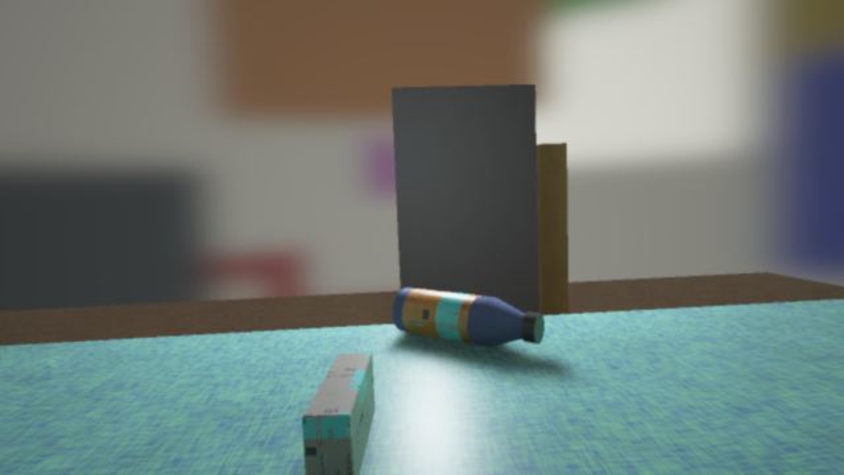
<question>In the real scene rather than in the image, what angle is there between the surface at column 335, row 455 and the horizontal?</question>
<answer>90 deg.</answer>
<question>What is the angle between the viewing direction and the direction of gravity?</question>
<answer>85 deg.</answer>
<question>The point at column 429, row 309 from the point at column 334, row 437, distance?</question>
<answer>24 centimetres.</answer>
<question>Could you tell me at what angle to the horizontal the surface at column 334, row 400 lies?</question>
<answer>0 deg.</answer>
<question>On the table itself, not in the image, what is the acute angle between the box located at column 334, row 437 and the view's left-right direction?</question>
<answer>90 deg.</answer>
